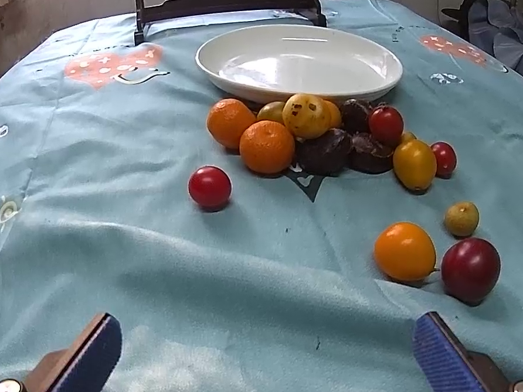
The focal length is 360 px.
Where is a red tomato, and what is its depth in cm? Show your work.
Pixel: (208, 187)
Endpoints: (194, 171), (226, 203)
Size in the image = √((226 - 194)² + (203 - 171)²) = 45 px
Actual size ≈ 3.2 cm
Depth = focal length · actual size / size in the image = 360 · 3.2 / 45 = 25.6 cm
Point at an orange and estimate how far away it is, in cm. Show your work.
Pixel: (267, 145)
Endpoints: (240, 143), (294, 152)
Size in the image = √((294 - 240)² + (152 - 143)²) = 55 px
Actual size ≈ 4.4 cm
Depth = focal length · actual size / size in the image = 360 · 4.4 / 55 = 28.8 cm
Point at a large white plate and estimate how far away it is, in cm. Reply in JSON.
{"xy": [257, 63], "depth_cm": 45.7}
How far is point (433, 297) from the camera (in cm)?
18.9
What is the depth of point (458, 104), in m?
0.393
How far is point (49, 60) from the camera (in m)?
0.511
